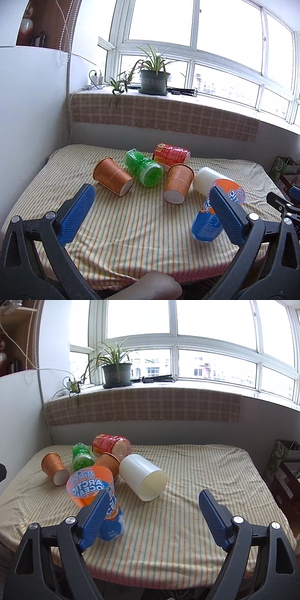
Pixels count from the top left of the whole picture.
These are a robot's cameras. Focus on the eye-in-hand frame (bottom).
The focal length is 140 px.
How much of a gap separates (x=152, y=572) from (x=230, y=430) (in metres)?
0.574

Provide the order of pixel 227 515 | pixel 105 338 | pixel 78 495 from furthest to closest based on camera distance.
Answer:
1. pixel 105 338
2. pixel 78 495
3. pixel 227 515

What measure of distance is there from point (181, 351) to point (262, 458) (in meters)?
1.050

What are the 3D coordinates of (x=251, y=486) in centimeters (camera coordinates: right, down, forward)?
(25.5, 9.2, 28.4)

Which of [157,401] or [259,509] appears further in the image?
[157,401]

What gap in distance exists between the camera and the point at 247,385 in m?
1.051

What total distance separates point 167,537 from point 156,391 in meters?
0.468

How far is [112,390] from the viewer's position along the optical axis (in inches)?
20.20

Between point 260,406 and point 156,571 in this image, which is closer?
point 156,571

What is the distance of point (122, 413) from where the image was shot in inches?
21.60

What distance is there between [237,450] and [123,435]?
0.449 meters

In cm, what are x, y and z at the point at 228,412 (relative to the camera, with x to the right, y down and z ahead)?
(31.4, -15.3, 49.6)

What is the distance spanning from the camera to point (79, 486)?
16.3cm

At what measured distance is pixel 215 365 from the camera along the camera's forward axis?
102.2 centimetres

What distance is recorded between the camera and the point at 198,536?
8.00 inches

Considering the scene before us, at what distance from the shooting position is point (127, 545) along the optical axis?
19.7cm

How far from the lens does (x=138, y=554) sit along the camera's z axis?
0.594ft

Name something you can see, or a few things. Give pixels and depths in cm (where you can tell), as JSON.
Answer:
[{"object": "striped bed", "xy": [201, 519]}, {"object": "cup", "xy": [143, 477], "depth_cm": 25.3}, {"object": "blue bottle", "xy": [111, 528], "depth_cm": 18.6}]
